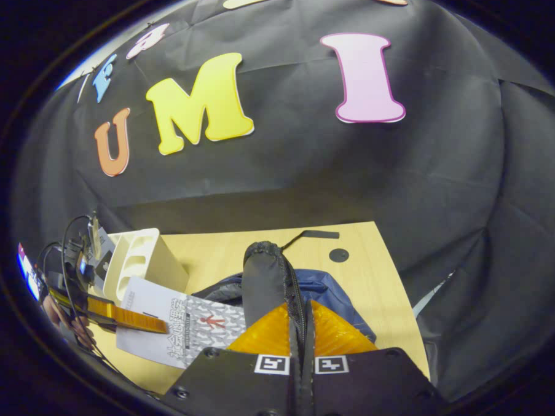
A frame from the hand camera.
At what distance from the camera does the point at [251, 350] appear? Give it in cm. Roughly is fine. Around 7 cm.
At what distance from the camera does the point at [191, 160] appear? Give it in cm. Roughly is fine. Around 60 cm.
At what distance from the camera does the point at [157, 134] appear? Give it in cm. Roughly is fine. Around 58 cm.
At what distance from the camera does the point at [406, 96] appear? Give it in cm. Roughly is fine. Around 35 cm.
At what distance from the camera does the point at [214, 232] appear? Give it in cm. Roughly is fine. Around 77 cm.
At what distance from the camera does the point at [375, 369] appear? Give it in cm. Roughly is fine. Around 5 cm.
